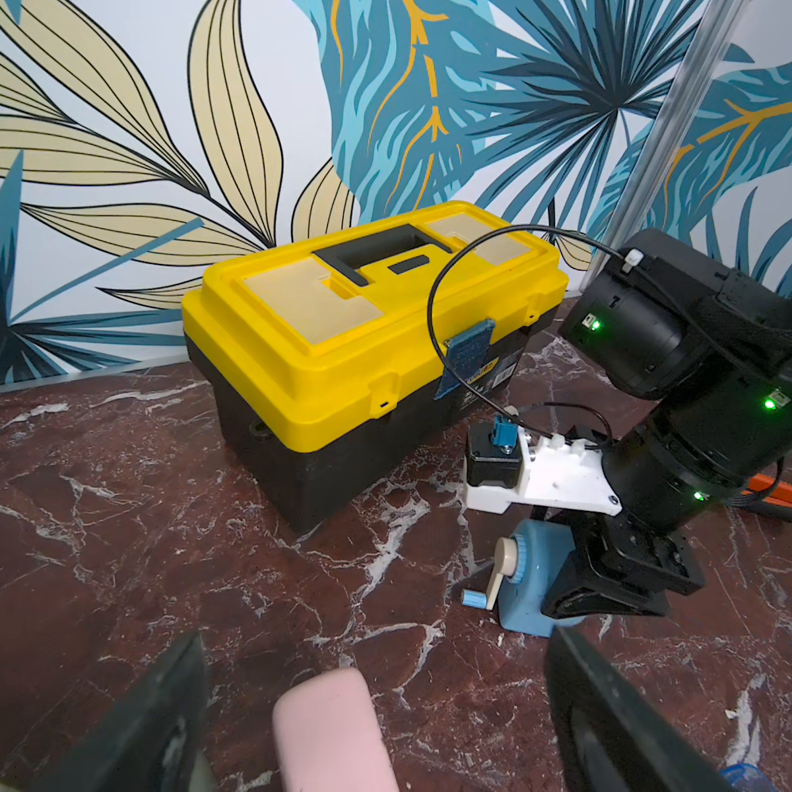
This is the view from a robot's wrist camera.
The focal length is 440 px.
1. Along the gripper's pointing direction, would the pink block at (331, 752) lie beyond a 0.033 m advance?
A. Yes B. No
A
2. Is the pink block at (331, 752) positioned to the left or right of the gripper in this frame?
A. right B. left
B
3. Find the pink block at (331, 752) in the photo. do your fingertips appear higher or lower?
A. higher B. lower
A
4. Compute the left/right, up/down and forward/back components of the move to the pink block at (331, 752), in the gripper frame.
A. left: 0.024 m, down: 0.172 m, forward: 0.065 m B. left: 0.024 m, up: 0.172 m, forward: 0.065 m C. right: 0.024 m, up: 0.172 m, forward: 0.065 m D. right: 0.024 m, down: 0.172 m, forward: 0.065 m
A
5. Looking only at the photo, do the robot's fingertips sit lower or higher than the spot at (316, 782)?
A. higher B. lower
A
